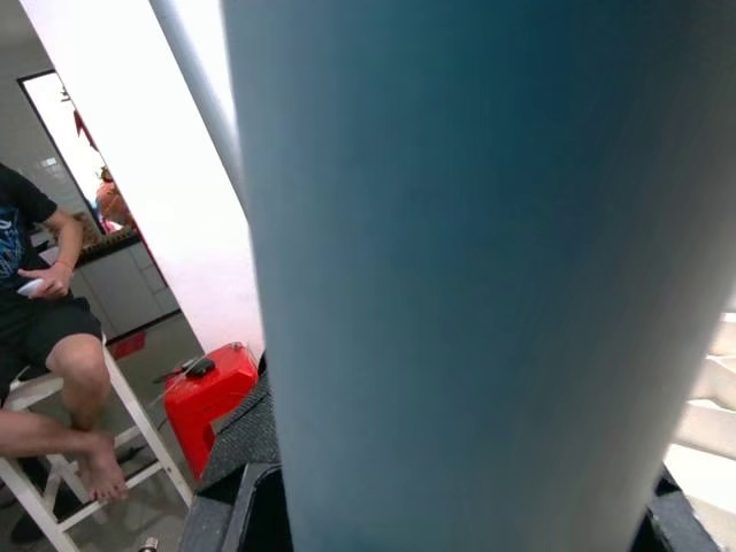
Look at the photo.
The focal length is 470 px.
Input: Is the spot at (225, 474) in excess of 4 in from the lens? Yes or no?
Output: no
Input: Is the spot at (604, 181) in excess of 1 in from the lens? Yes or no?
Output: yes
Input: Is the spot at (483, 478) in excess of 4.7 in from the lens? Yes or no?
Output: no
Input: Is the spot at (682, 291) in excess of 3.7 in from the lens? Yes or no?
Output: no
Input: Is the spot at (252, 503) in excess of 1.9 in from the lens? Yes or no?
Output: yes
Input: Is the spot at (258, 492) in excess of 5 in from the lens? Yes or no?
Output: no
